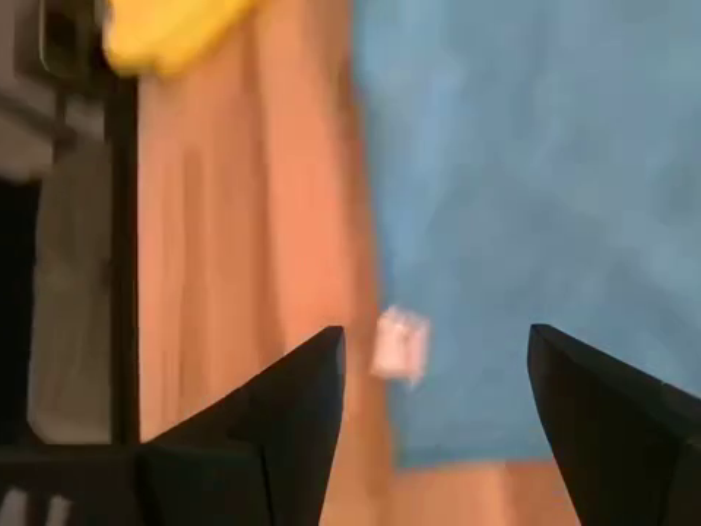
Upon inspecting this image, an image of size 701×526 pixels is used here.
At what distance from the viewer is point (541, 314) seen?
0.165 meters

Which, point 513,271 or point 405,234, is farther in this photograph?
point 405,234

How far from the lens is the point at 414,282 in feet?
0.633

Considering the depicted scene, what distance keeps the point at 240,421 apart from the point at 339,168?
0.170 meters

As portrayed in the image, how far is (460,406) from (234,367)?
0.375 ft

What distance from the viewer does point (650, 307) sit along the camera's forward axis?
147 mm

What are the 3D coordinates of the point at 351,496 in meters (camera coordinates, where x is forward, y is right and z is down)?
(0.192, 0.001, 0.094)

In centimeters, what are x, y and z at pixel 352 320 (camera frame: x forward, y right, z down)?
(20.5, 0.2, 2.5)

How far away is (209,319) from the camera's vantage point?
249mm

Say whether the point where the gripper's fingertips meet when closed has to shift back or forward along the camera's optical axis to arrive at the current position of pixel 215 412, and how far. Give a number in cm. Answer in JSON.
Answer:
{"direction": "back", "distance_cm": 4.0}

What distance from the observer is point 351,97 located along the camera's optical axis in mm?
226

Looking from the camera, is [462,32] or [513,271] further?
[462,32]

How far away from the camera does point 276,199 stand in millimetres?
239

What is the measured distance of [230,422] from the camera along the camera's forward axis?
0.210 feet

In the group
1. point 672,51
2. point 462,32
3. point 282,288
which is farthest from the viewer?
point 282,288

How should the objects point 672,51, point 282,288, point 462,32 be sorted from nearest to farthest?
point 672,51, point 462,32, point 282,288

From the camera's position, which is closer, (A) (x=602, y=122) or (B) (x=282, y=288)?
(A) (x=602, y=122)

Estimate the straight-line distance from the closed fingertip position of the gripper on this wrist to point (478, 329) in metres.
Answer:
0.074

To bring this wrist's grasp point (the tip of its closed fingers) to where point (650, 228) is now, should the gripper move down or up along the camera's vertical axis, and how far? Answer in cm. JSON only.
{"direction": "up", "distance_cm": 3.1}

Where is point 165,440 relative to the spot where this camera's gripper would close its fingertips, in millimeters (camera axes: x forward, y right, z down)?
(-47, -44, 3)

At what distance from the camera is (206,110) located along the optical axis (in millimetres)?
277

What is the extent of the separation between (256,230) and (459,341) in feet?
0.389

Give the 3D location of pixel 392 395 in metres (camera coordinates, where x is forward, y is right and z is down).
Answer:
(0.189, 0.017, 0.053)

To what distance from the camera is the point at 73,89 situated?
28.7cm

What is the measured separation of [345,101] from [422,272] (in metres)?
0.094

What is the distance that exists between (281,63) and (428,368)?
17.5 centimetres

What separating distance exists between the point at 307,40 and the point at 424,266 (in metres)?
0.138
